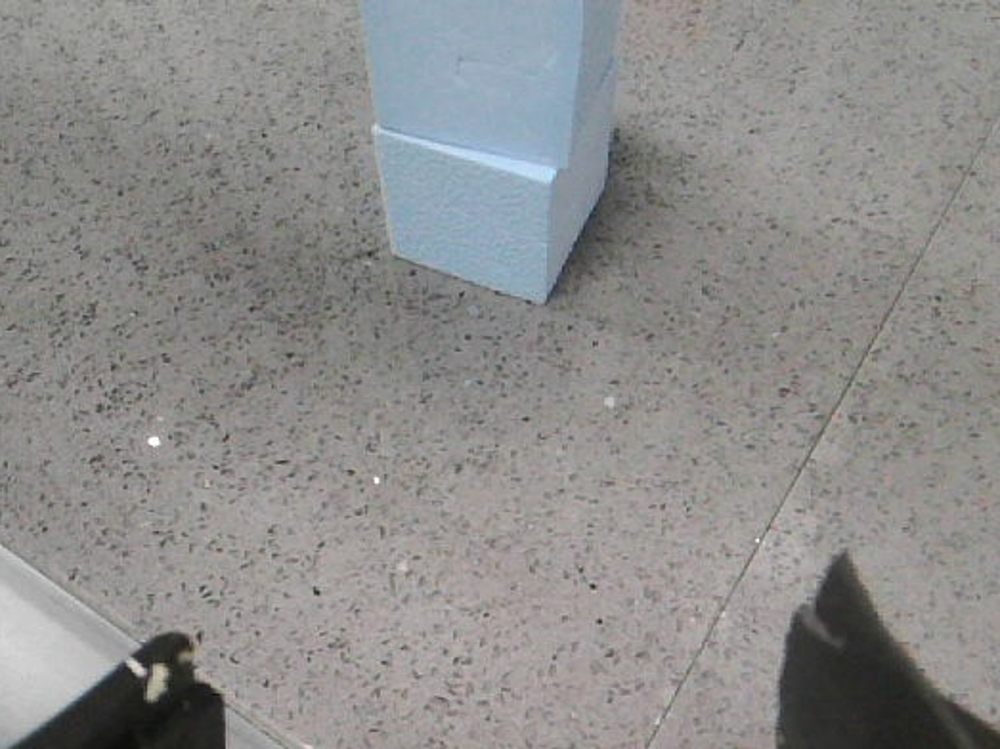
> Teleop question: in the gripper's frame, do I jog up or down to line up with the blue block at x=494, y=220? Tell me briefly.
You'd move up.
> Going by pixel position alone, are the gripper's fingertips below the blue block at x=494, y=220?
Yes.
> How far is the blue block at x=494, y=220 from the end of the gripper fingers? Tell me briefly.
approx 0.209 m
